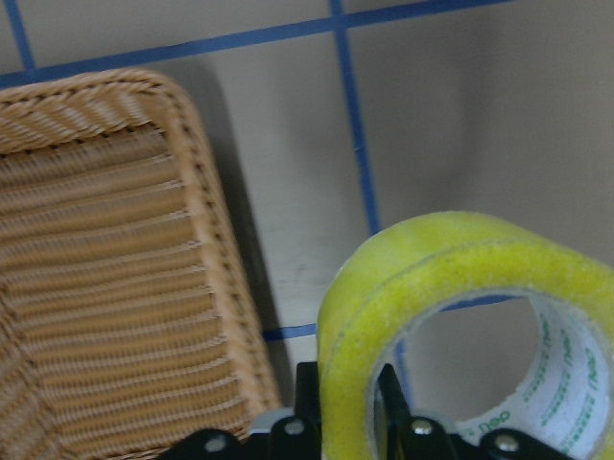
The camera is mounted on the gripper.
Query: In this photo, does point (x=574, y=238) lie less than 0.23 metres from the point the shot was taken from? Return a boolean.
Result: false
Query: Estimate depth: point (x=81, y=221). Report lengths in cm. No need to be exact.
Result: ~33 centimetres
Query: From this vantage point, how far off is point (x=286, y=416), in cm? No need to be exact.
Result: ~12 centimetres
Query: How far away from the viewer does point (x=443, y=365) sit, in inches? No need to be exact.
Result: ~14 inches
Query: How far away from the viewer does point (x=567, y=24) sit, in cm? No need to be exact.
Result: ~31 centimetres
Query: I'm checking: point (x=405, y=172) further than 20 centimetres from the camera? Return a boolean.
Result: true
